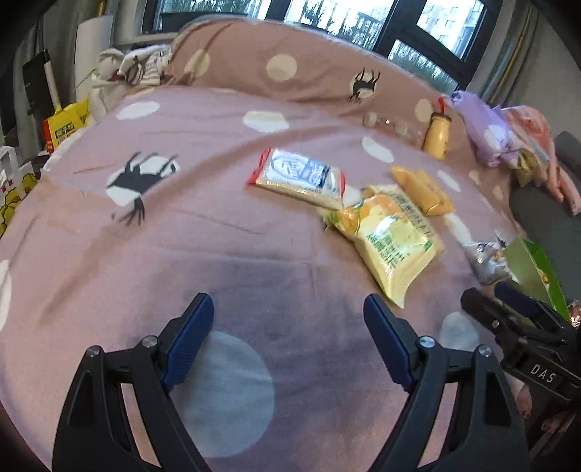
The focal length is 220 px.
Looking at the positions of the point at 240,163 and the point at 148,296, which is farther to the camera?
the point at 240,163

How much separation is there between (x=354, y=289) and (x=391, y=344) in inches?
3.00

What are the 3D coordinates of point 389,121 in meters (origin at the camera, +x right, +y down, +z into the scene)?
(0.244, -0.287, 0.462)

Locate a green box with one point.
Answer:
(534, 269)

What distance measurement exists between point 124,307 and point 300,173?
0.185 m

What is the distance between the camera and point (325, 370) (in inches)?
4.38

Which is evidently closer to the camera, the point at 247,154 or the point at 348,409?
the point at 348,409

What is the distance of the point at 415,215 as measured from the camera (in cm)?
21.5

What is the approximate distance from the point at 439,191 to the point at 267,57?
44.0cm

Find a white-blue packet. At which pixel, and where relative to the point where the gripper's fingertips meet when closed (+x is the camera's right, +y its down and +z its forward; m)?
(298, 176), offset (0.007, -0.092, 0.074)

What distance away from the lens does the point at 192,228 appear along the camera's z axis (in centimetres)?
14.6

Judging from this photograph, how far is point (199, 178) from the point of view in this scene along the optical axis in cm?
17.7

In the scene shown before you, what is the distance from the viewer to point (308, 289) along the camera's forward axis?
0.145 m

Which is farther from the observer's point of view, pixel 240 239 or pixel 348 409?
pixel 240 239

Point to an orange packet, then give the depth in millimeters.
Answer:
(423, 191), 250 millimeters

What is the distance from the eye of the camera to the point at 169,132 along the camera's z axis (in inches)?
8.34

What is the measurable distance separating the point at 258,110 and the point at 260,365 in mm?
342

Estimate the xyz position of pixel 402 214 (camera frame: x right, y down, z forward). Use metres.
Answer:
(0.100, -0.020, 0.182)

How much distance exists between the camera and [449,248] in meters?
0.226

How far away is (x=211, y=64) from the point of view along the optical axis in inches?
14.14

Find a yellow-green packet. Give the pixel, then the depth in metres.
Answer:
(389, 240), 0.164 metres
